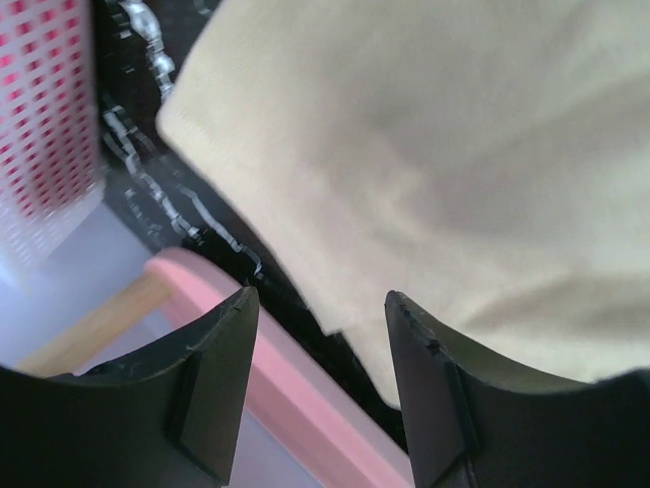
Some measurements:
Need depth of the spot at (x=22, y=191) from the camera. (in metres) ~0.246 m.
Work out whether the spot at (x=483, y=464) or the spot at (x=374, y=177) is the more distant one. The spot at (x=374, y=177).
So how far away from us is the spot at (x=458, y=373) in this picture? (in metres) ~0.075 m.
quick q: the spot at (x=601, y=222) under 0.2 m from the cam? Answer yes or no. Yes.
depth from camera for the spot at (x=144, y=312)
(in metres) ~0.328 m.
In this picture, how far from the camera is the spot at (x=13, y=206)? (in metres) ~0.247 m.
Please estimate how far the spot at (x=458, y=373) lies from the spot at (x=144, y=312). (in metres) ~0.310 m.
